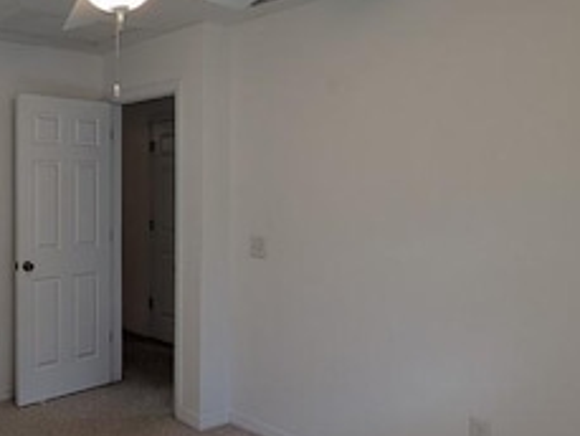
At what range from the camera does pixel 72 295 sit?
13.1ft

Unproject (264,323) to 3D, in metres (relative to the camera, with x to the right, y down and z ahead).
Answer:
(-0.17, 0.56, 3.61)

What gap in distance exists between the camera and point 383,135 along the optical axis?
10.2ft

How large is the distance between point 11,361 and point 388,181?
8.13ft

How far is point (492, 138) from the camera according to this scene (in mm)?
2793

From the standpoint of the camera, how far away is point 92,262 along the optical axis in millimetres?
4100

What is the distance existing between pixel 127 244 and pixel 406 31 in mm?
3654

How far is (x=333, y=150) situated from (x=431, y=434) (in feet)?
4.27

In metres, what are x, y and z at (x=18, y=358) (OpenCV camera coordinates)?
(-1.62, 0.85, 3.68)

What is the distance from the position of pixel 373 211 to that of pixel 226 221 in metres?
0.92

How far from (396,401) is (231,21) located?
2062 mm

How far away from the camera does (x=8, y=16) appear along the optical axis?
312 centimetres

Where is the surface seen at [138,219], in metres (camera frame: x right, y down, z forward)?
(-1.39, 0.01, 5.80)

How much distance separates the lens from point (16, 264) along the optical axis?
12.1 feet

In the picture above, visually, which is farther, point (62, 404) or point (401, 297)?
point (62, 404)

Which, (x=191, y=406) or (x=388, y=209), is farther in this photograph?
(x=191, y=406)

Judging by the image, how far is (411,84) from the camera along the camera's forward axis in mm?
2997

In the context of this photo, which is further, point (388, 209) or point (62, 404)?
point (62, 404)

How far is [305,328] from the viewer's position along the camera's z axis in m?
3.43

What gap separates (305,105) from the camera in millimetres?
3363

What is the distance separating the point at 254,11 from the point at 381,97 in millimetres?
838
